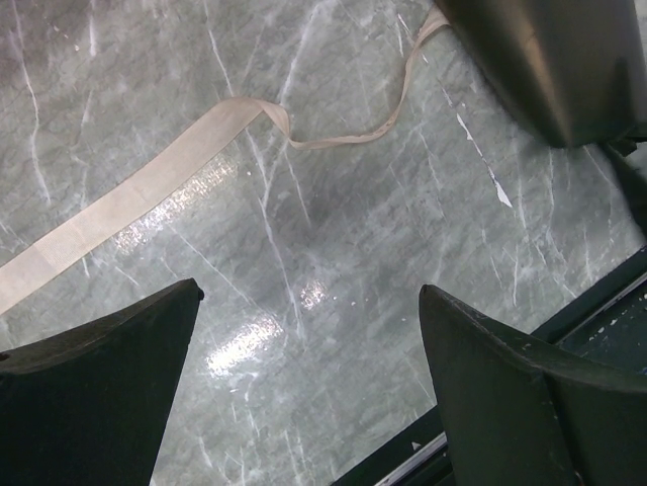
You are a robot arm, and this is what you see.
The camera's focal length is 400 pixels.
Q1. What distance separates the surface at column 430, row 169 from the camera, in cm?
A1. 30.5cm

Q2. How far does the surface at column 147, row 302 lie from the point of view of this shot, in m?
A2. 0.119m

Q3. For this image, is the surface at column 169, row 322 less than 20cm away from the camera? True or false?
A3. true

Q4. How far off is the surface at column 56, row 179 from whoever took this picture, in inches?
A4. 10.5in

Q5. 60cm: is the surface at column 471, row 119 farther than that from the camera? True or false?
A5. false

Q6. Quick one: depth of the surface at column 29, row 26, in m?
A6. 0.253m

